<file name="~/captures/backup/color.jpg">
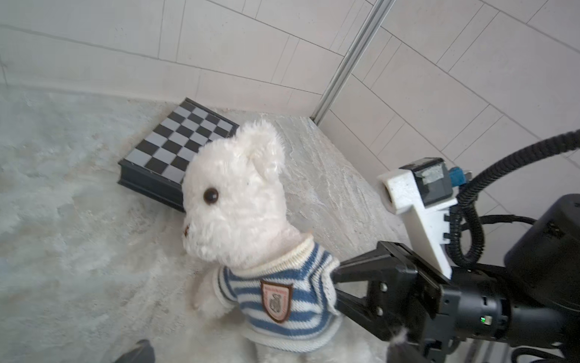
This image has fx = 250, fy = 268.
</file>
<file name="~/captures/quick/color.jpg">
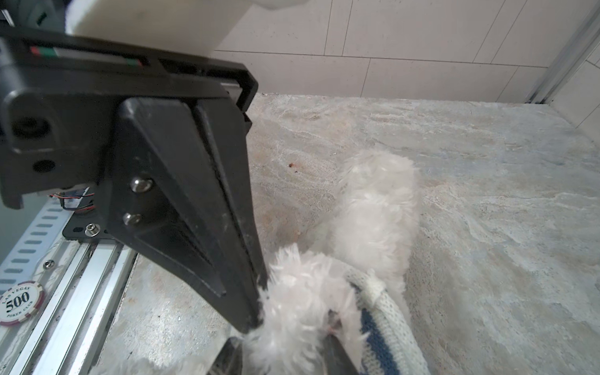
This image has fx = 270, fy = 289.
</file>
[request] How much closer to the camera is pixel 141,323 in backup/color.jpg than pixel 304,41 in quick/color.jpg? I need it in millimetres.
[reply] 305mm.
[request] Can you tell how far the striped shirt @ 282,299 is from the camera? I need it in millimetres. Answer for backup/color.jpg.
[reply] Approximately 220mm.
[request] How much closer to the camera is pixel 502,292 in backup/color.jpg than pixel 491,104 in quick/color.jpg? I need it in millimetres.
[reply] 365mm.
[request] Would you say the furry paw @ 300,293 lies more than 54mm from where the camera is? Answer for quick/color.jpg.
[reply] Yes.
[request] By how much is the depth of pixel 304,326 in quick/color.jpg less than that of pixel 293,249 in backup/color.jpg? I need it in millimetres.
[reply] 147mm.
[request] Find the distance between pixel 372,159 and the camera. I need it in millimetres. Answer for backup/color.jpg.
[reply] Approximately 841mm.
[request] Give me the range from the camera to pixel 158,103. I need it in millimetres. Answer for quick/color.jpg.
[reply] Approximately 82mm.
